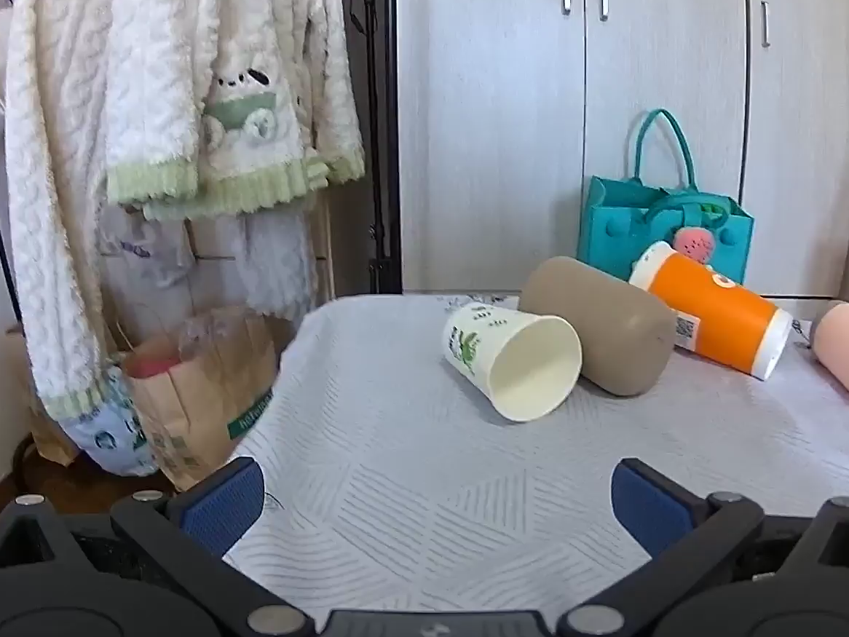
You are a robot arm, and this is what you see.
### camera frame: the location of the white cup near (520, 357) relative to the brown paper bag near (54, 446), as left/right, up/down, forward/back distances? (Unit: m)
0.941m right, 0.246m up, 0.703m back.

### Is the 0.1m finger gap too small to fit the white cup? Return a boolean.
False

